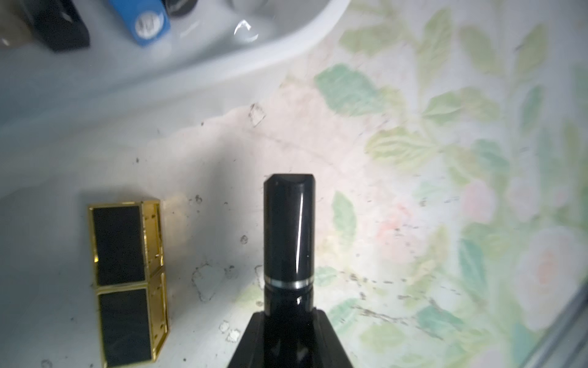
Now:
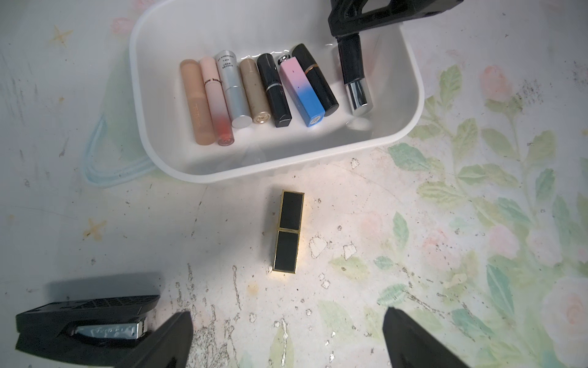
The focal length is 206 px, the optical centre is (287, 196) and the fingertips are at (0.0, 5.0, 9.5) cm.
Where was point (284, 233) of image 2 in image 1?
[110, 295]
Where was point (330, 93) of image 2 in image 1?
out of view
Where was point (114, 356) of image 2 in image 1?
out of view
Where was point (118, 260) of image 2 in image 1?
out of view
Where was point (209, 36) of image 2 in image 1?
out of view
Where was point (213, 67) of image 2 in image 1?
out of view
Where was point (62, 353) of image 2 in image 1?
out of view
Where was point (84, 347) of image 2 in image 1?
out of view
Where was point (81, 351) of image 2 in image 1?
out of view
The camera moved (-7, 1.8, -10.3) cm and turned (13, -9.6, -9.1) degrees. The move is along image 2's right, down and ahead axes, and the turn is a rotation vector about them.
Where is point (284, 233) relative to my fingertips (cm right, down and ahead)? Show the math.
In image 1: (110, 295)
Lens distortion: small
With the camera's turn undone = (110, 295) rotated by (-13, 9.6, 9.1) degrees = (130, 314)
Parallax in x = 130 - 284 = -154 px
Pixels from centre = 130 - 287 = -157 px
Depth = (focal length · move right - pixels from centre · move ahead) / parallax = (206 · (-7) - (-157) · (-10.3)) / (-154) = (-1442 - 1617.1) / (-154) = -3059.1 / (-154) = 19.9 cm
Right of the camera ≈ -0.3 cm
Down from the camera ≈ 3.3 cm
From the fingertips = (right, down, depth) - fingertips = (-0.3, 3.3, 19.9) - (0.0, 5.0, 9.5) = (-0.3, -1.7, 10.4) cm
Between the fingers? no
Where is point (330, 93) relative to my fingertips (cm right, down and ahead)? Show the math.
In image 1: out of view, so can't triangulate
Depth by eye ≈ 22.6 cm
Right of the camera ≈ 4.8 cm
Down from the camera ≈ -10.6 cm
From the fingertips = (right, down, depth) - fingertips = (4.8, -10.6, 22.6) - (0.0, 5.0, 9.5) = (4.8, -15.6, 13.1) cm
Between the fingers? no
